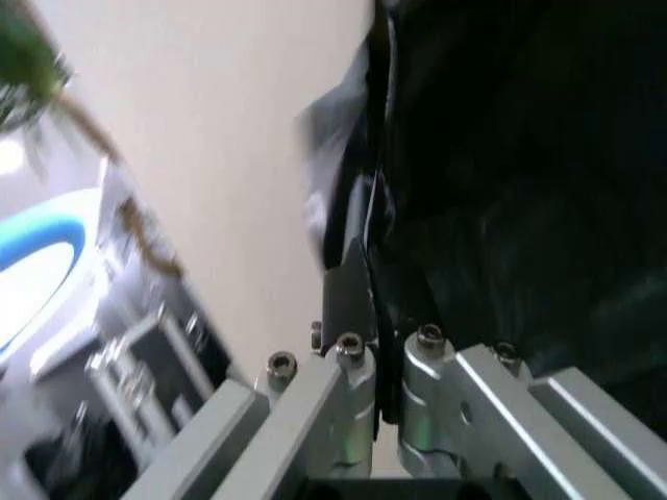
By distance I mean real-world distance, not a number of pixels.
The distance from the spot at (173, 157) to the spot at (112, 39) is 18.3 cm.
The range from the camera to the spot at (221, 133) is 49.1 cm.
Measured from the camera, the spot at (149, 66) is 53.7 cm away.
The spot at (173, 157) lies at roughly 58.5 cm from the camera.
